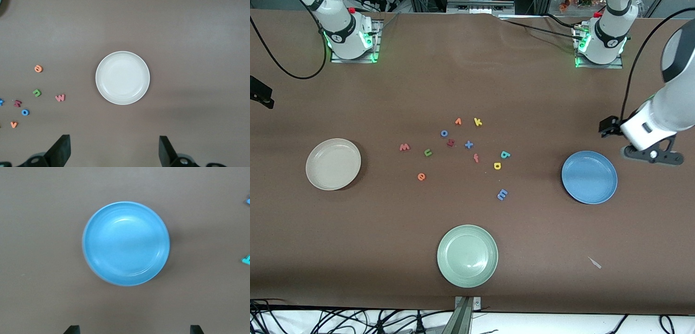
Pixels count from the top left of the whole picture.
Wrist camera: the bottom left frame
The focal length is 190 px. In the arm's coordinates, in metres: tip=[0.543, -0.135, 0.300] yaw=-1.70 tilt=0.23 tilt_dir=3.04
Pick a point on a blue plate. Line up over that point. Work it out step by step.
Blue plate: pixel (125, 243)
Spot straight below the gripper: (141, 246)
Error right in the picture ~ -0.037 m
Error up in the picture ~ 0.007 m
Picture right, in the arm's axes = (cos(yaw), sin(yaw)) = (cos(-1.70), sin(-1.70)) = (-0.129, -0.992)
Picture up, in the arm's axes = (-sin(yaw), cos(yaw)) = (0.992, -0.129)
Move = error right * picture right + error up * picture up = -0.037 * (-0.129, -0.992) + 0.007 * (0.992, -0.129) = (0.012, 0.036) m
Goal = tip + move = (0.543, -0.135) + (0.012, 0.036) = (0.555, -0.099) m
Length of the move = sqrt(0.012**2 + 0.036**2) = 0.038 m
Lined up before the move (within 0.02 m)? 0.038 >= 0.02, so no
